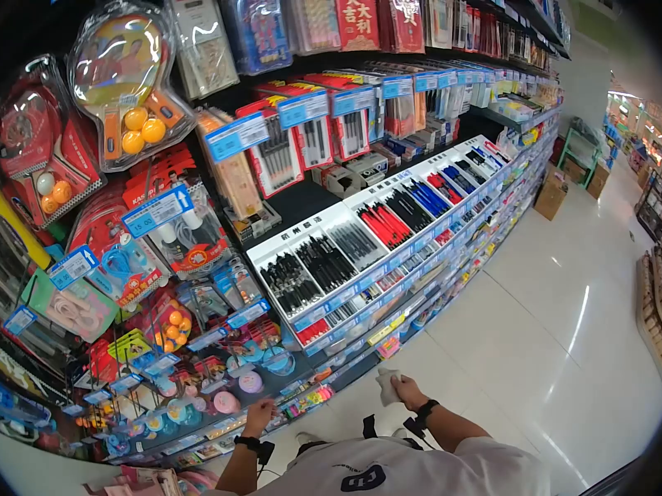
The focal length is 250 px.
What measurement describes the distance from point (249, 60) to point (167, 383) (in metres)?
1.030

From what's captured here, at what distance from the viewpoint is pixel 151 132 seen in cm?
27.8

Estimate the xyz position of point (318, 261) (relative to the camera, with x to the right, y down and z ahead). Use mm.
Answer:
(-30, 33, 608)

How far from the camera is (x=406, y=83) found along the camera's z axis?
38.3 cm

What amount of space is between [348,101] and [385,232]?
38.0 cm

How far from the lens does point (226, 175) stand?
1.386ft

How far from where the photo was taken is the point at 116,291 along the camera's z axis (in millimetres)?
395

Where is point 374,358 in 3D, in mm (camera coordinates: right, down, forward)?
(255, 635, 1358)

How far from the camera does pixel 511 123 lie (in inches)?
34.67

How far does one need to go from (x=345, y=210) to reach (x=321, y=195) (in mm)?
220

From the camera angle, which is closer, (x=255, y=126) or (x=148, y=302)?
(x=255, y=126)

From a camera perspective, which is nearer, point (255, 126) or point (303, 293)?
point (255, 126)

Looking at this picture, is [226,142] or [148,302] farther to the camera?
[148,302]

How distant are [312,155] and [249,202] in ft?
0.604

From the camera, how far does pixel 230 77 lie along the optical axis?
0.348 metres

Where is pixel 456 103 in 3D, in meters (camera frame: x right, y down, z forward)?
(0.431, -0.481, 0.678)

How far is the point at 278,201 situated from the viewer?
2.687 ft

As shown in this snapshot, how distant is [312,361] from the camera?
2.961 ft

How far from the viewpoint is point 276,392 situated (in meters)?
0.855

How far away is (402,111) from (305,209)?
1.431 feet

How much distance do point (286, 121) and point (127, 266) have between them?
42.0cm
